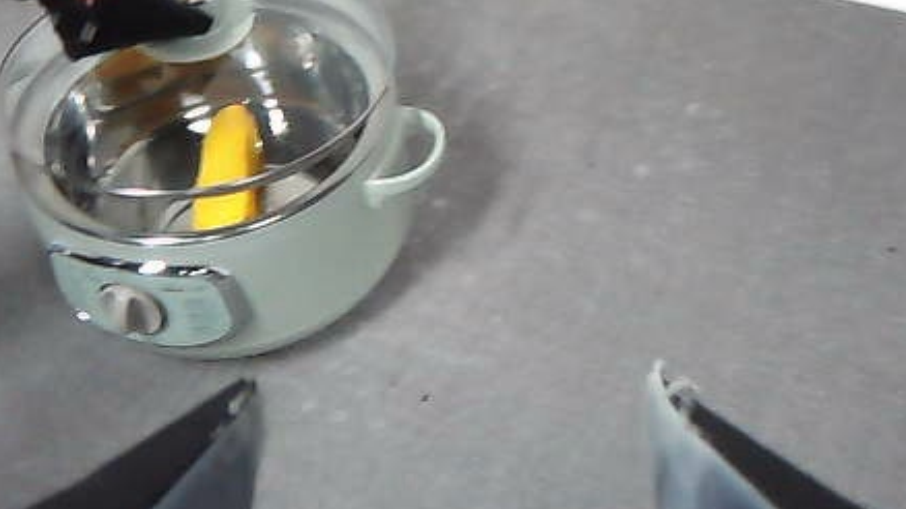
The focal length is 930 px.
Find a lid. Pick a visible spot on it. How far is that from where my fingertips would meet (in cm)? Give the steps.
Where the fingertips would meet: at (474, 446), depth ≈ 12.3 cm
Lid: at (131, 137), depth ≈ 64.7 cm
Ahead = object depth - fingertip depth = 64.7 - 12.3 = 52.4 cm
Right of the fingertips ≈ -23.4 cm
Down from the fingertips ≈ -8.9 cm
Straight-line distance = sqrt(ahead^2 + right^2 + down^2) = sqrt(52.4^2 + (-23.4)^2 + (-8.9)^2) = 58.1 cm
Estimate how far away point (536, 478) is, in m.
0.555
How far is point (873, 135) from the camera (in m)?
0.728
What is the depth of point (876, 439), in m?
0.565
